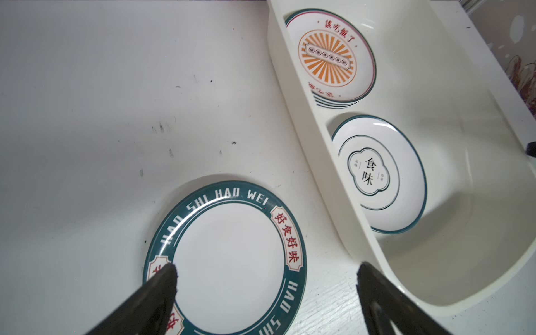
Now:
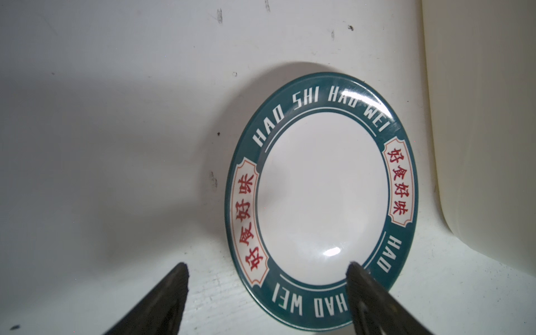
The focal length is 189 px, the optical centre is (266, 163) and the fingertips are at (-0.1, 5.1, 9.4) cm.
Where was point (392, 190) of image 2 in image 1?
[285, 244]
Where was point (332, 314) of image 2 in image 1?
out of view
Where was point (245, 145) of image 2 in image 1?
[155, 247]
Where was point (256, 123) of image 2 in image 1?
[162, 231]
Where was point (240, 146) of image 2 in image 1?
[151, 249]
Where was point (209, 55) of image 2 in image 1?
[135, 197]
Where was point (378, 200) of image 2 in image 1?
[274, 255]
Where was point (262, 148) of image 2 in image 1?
[170, 245]
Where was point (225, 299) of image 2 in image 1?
out of view
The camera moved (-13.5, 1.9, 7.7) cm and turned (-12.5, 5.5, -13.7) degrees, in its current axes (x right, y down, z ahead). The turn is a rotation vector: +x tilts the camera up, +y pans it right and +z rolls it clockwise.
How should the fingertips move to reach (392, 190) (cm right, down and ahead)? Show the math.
Same point in image 1: (285, 244)
Lens distortion: small
Without the rotation = (285, 244) rotated by (12.5, -5.5, 13.7) degrees = (253, 199)
Parallax in x = 253 - 392 = -139 px
Pixels from centre = 253 - 266 = -13 px
Depth = (focal length · move right - pixels from centre · move ahead) / parallax = (189 · (-13.5) - (-13) · 7.7) / (-139) = (-2551.5 - (-100.1)) / (-139) = -2451.4 / (-139) = 17.6 cm
Right of the camera ≈ 11.7 cm
Down from the camera ≈ 2.3 cm
Offset = (right, down, depth) - fingertips = (11.7, 2.3, 17.6) - (-0.1, 5.1, 9.4) = (11.8, -2.8, 8.2) cm
Is that point where the fingertips would close? no
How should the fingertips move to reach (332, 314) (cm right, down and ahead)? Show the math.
Same point in image 1: out of view, so can't triangulate
Estimated depth ≈ 14.2 cm
Right of the camera ≈ 4.9 cm
Down from the camera ≈ 10.6 cm
Offset = (right, down, depth) - fingertips = (4.9, 10.6, 14.2) - (-0.1, 5.1, 9.4) = (5.0, 5.5, 4.8) cm
Is that point where the fingertips would close? no
